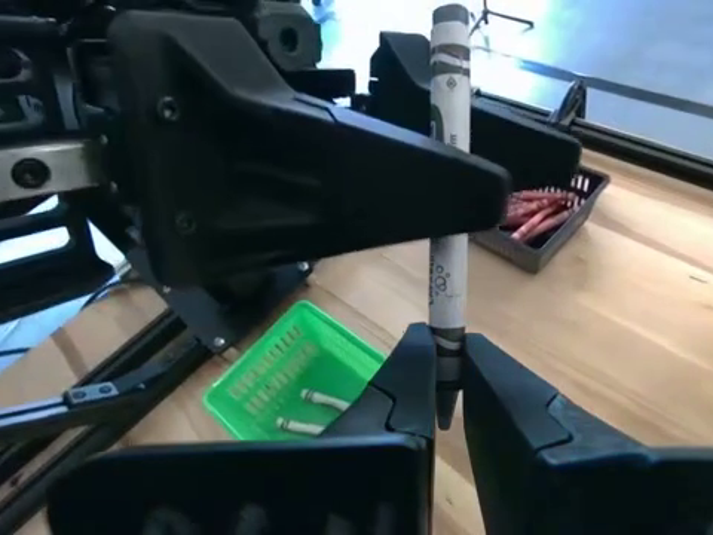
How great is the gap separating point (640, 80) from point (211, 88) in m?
2.295

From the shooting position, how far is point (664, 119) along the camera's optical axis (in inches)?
67.36

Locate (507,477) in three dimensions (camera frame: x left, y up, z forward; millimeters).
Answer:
(-22, -30, 67)

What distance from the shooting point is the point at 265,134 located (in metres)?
0.103

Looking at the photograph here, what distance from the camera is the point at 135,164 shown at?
10.3 centimetres

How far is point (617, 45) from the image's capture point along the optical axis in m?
2.101

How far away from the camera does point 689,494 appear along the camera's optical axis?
0.033 meters

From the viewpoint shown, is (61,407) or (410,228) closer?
(410,228)

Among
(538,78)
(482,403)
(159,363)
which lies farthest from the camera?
(538,78)

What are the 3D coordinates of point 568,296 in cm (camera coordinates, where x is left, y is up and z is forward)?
(-18.9, -2.6, 41.1)

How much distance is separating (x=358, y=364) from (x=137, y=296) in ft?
0.991

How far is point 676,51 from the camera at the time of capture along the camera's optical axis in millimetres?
1950

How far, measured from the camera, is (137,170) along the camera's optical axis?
0.103 meters

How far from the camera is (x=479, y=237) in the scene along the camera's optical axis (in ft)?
1.500

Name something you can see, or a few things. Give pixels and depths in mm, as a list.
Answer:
- green bin (293,372): 437 mm
- grey crayon (447,103): 97 mm

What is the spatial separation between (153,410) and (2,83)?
1.370ft

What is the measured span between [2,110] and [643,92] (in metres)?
2.242
